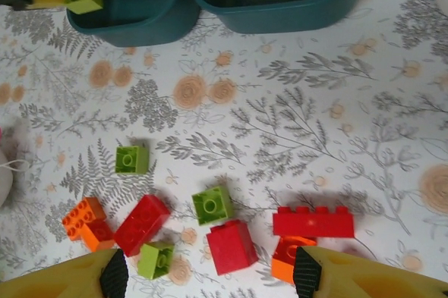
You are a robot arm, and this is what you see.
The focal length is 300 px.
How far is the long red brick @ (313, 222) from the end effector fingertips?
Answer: It measures 17.1 cm.
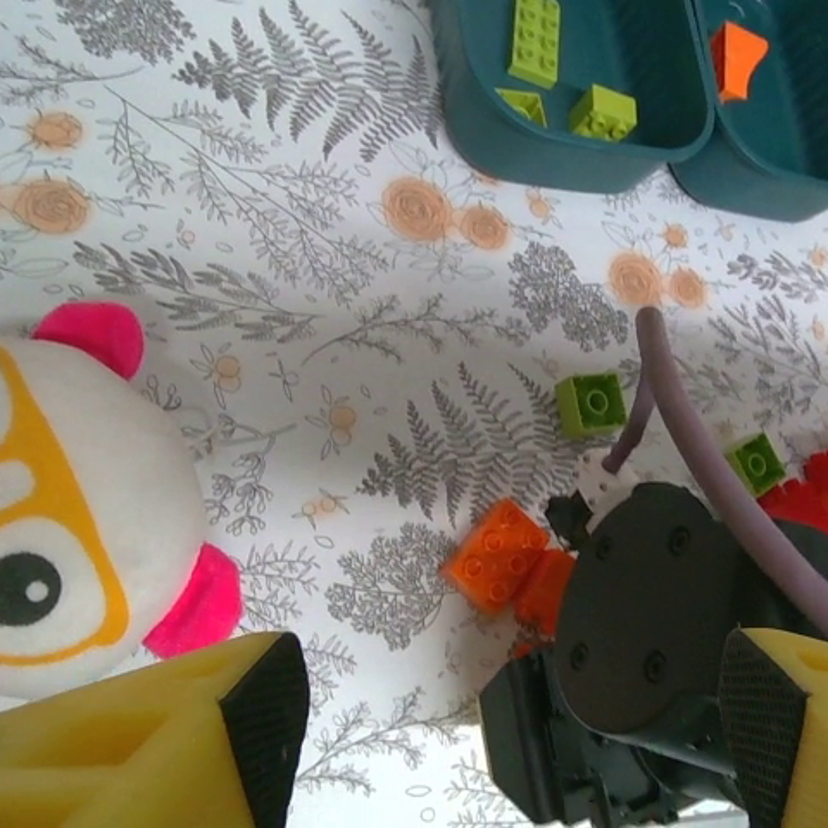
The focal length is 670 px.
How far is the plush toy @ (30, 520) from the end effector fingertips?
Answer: It measures 17.8 cm.
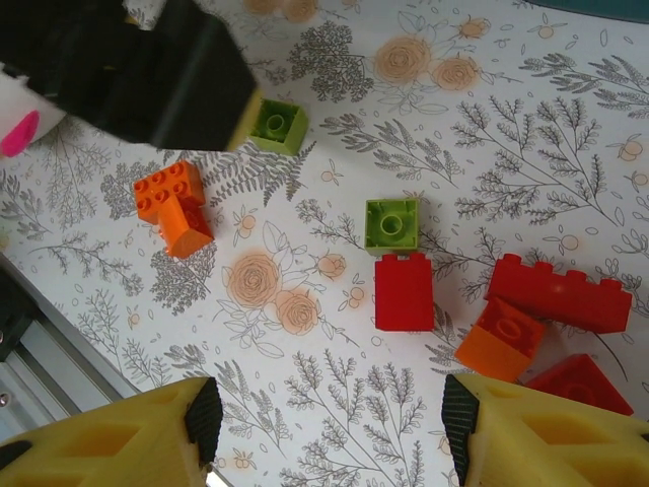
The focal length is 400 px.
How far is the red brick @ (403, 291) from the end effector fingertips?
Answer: It measures 13.2 cm.
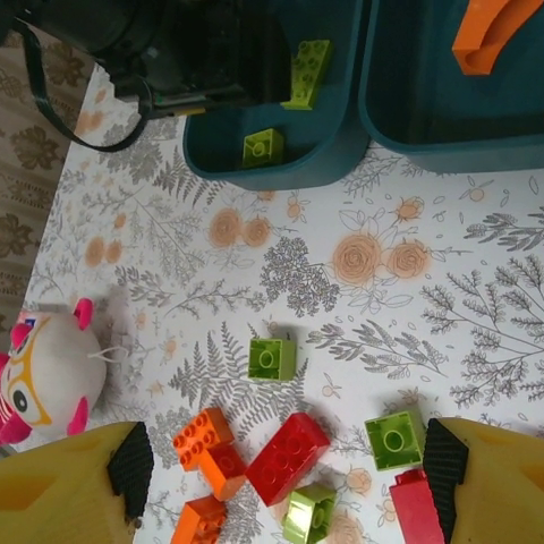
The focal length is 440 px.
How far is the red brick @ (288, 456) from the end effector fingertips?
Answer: It measures 24.8 cm.
